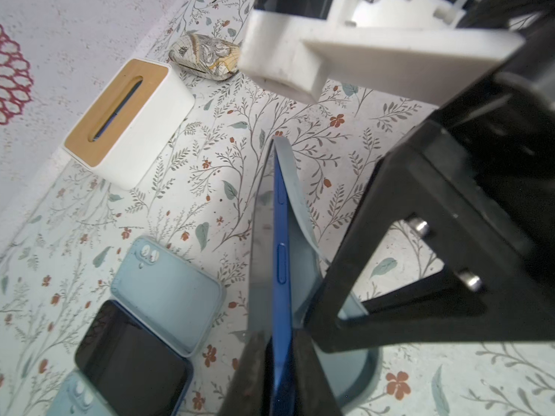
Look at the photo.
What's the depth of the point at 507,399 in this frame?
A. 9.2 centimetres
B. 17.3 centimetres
B. 17.3 centimetres
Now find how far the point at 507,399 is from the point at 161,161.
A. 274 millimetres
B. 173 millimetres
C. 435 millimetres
C. 435 millimetres
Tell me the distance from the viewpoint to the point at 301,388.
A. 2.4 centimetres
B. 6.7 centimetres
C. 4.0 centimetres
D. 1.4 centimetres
B. 6.7 centimetres
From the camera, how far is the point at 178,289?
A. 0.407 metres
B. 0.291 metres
B. 0.291 metres
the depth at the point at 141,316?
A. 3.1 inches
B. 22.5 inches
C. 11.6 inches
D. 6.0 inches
C. 11.6 inches
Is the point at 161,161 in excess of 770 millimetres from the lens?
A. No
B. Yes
A. No
